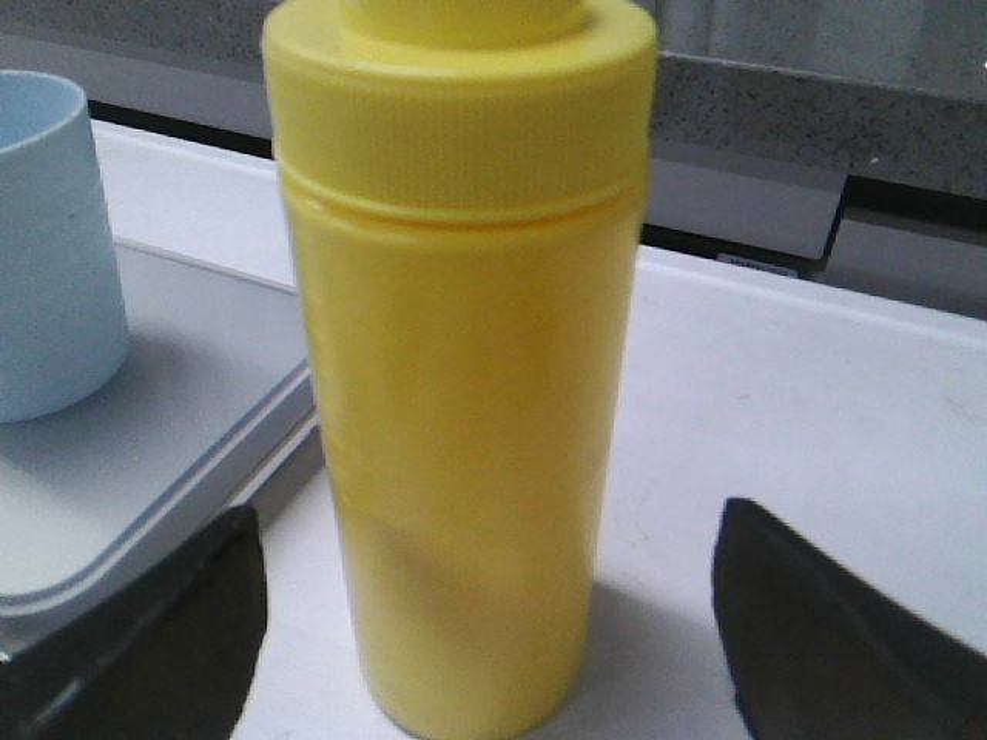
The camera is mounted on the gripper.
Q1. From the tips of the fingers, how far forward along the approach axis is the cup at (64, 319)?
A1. 105 mm.

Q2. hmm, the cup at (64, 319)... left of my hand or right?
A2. Left.

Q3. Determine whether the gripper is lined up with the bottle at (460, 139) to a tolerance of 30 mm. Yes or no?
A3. No.

